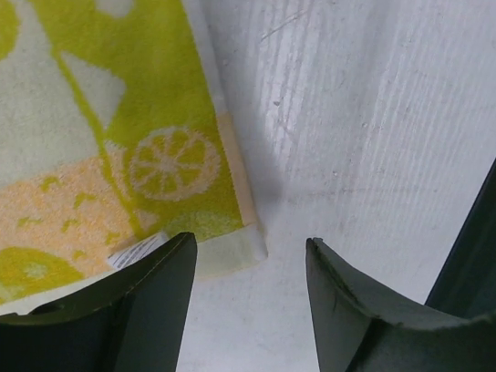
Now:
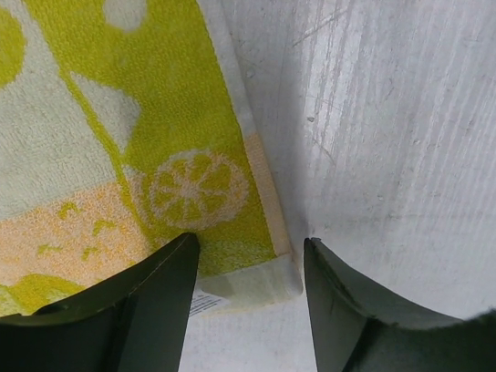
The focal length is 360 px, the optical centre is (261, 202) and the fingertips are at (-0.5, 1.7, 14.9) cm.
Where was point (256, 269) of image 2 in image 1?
[226, 238]
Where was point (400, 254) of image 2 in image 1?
[352, 224]
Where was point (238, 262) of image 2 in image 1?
[209, 231]
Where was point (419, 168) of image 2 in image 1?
[367, 147]
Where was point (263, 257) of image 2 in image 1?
[233, 227]
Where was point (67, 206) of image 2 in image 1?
[50, 180]
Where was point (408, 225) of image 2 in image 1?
[359, 198]
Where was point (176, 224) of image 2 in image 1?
[153, 196]
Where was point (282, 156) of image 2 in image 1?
[251, 135]
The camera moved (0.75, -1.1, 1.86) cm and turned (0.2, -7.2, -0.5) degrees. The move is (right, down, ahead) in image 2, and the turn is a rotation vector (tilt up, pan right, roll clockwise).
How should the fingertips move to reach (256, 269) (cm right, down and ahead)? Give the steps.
Same point in image 1: (226, 238)
Lens distortion: small
With the camera's turn undone = (226, 238) rotated by (-0.2, 7.2, 0.5) degrees = (271, 239)
Parallax in y = 239 - 269 = -30 px
Pixels from centre = 239 - 202 = 37 px
Depth = (focal length * move down - pixels from centre * move ahead) / parallax = (360 * (-1.1) - 37 * 1.86) / (-30) = (-396 - 68.82) / (-30) = -464.82 / (-30) = 15.5 cm
Right of the camera = (x - centre x) * depth / focal length = (256 - 261) * 15.5 / 360 = -0.2 cm
Down from the camera = (y - centre y) * depth / focal length = (269 - 202) * 15.5 / 360 = 2.9 cm
Offset = (right, down, depth) - fingertips = (-0.2, 2.9, 15.5) - (-0.5, 1.7, 14.9) = (0.3, 1.2, 0.6) cm
Is that point where the fingertips would close? maybe
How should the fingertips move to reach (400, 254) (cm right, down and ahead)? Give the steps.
Same point in image 1: (352, 224)
Lens distortion: small
With the camera's turn undone = (352, 224) rotated by (-0.2, 7.2, 0.5) degrees = (402, 227)
Parallax in y = 227 - 254 = -27 px
Pixels from centre = 227 - 202 = 25 px
Depth = (focal length * move down - pixels from centre * move ahead) / parallax = (360 * (-1.1) - 25 * 1.86) / (-27) = (-396 - 46.5) / (-27) = -442.5 / (-27) = 16.4 cm
Right of the camera = (x - centre x) * depth / focal length = (400 - 261) * 16.4 / 360 = 6.3 cm
Down from the camera = (y - centre y) * depth / focal length = (254 - 202) * 16.4 / 360 = 2.4 cm
Offset = (right, down, depth) - fingertips = (6.3, 2.4, 16.4) - (-0.5, 1.7, 14.9) = (6.8, 0.7, 1.5) cm
Is that point where the fingertips would close? no
